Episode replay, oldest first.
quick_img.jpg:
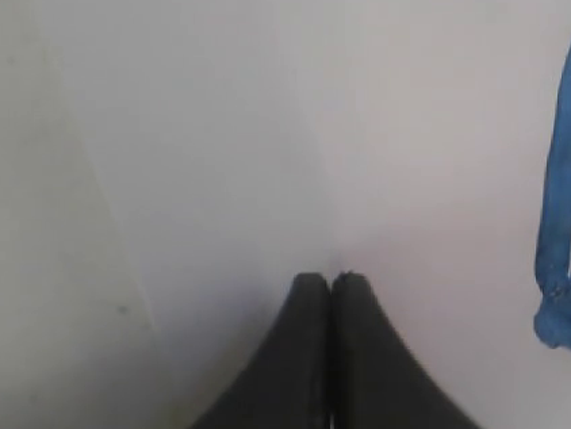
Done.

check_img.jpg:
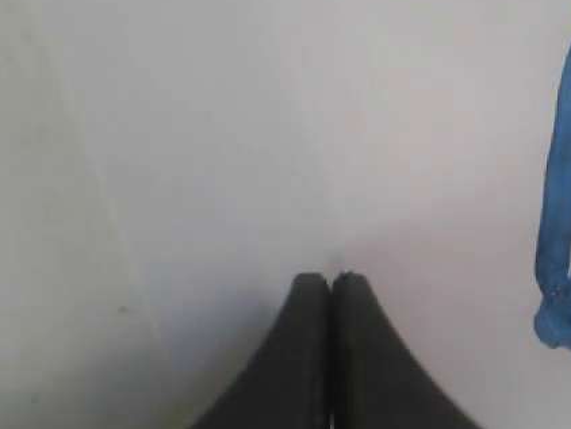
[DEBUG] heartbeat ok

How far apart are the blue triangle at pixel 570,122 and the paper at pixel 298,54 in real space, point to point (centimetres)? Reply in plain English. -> The direct distance between the blue triangle at pixel 570,122 and the paper at pixel 298,54 works out to 8.2 cm.
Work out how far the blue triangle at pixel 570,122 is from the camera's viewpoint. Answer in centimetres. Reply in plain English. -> From the viewpoint of this photo, the blue triangle at pixel 570,122 is 17.0 cm away.
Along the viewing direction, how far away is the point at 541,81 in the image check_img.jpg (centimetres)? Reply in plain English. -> In camera coordinates, the point at 541,81 in the image check_img.jpg has a depth of 16.6 cm.
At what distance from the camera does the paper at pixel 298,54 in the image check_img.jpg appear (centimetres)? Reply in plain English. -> The image puts the paper at pixel 298,54 in the image check_img.jpg at a depth of 13.2 cm.
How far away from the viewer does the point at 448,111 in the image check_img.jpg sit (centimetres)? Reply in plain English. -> The point at 448,111 in the image check_img.jpg sits 15.0 cm from the camera.
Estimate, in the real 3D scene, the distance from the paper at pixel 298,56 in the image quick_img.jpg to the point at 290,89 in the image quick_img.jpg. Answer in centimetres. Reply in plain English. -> The actual distance between the paper at pixel 298,56 in the image quick_img.jpg and the point at 290,89 in the image quick_img.jpg is close to 0.7 cm.
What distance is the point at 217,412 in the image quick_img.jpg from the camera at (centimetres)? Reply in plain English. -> Relative to the camera, the point at 217,412 in the image quick_img.jpg sits at a depth of 7.8 cm.
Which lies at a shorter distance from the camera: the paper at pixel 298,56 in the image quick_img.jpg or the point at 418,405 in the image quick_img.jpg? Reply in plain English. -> From the camera's viewpoint, the closer of the paper at pixel 298,56 in the image quick_img.jpg and the point at 418,405 in the image quick_img.jpg is the point at 418,405 in the image quick_img.jpg.
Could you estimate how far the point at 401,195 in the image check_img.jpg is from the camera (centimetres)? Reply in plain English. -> Measured from the camera, the point at 401,195 in the image check_img.jpg is 14.4 cm away.
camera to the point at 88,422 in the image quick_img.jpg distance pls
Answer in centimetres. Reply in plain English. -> The point at 88,422 in the image quick_img.jpg has a depth from the camera of 11.4 cm.
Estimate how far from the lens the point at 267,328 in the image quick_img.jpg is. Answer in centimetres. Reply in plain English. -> The camera is separated from the point at 267,328 in the image quick_img.jpg by 12.9 cm.
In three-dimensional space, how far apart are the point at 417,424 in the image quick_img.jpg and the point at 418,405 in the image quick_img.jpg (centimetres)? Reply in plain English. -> The 3D distance between the point at 417,424 in the image quick_img.jpg and the point at 418,405 in the image quick_img.jpg comes to 0.4 cm.
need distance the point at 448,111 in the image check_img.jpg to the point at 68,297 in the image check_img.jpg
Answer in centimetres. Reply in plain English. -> The distance of the point at 448,111 in the image check_img.jpg from the point at 68,297 in the image check_img.jpg is about 9.0 cm.
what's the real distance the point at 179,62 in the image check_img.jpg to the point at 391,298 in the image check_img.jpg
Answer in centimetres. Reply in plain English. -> The segment joining the point at 179,62 in the image check_img.jpg and the point at 391,298 in the image check_img.jpg has a length of 6.5 cm.
